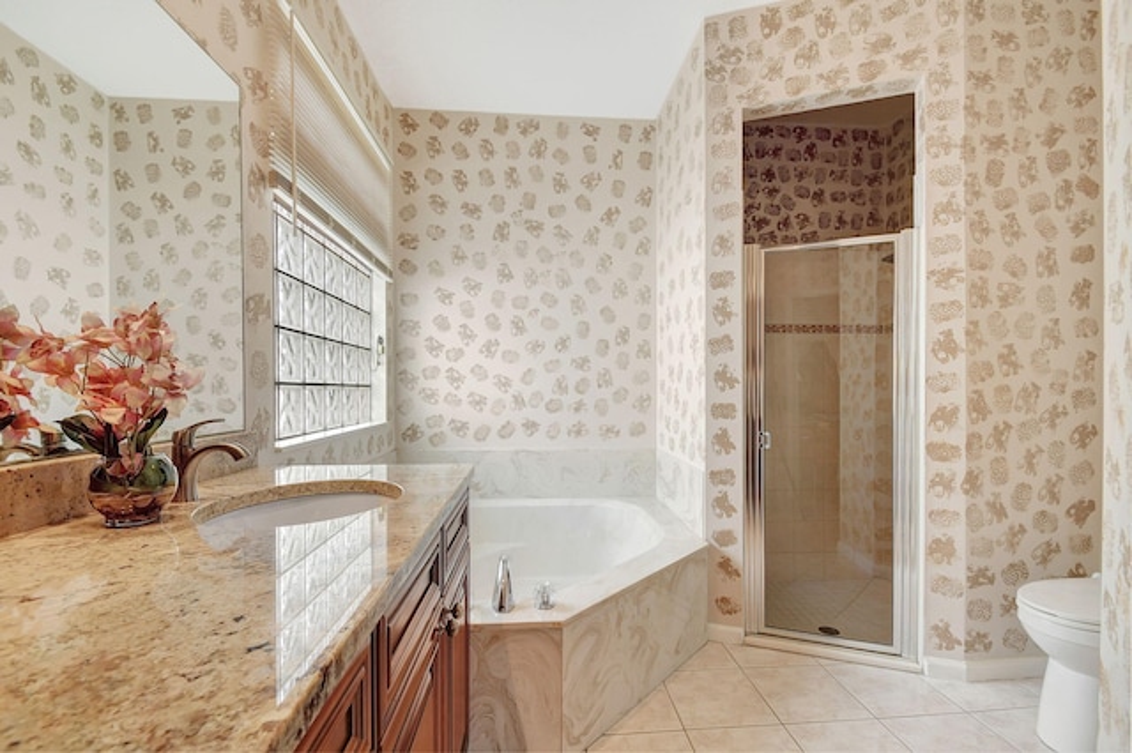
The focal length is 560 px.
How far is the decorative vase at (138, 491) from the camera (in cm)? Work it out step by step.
Endpoints: (87, 487), (177, 487)
Actual span ≈ 14.7 cm
Apparent span = 177 − 87 = 90 px
Distance = focal length × actual span ÷ apparent span = 560 × 14.7 ÷ 90 = 91.5 cm
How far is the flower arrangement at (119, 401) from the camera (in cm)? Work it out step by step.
Endpoints: (41, 328), (134, 476)
Actual span ≈ 28.5 cm
Apparent span = √((134 − 41)² + (476 − 328)²) = 175 px
Distance = focal length × actual span ÷ apparent span = 560 × 28.5 ÷ 175 = 91.2 cm
